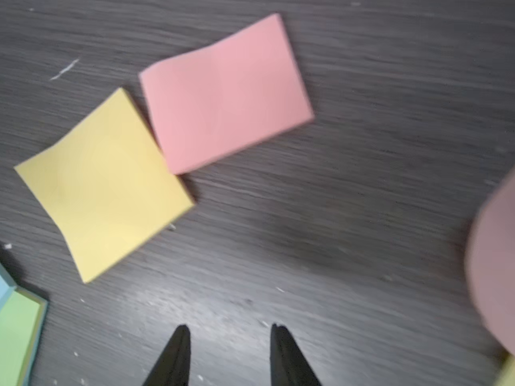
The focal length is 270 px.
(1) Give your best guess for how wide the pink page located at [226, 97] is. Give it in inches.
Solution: 1.9 inches
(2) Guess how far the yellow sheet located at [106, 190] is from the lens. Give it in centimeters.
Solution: 14.9 centimeters
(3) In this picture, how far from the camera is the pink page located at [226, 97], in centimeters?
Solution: 13.1 centimeters
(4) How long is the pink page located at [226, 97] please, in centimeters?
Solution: 7.5 centimeters
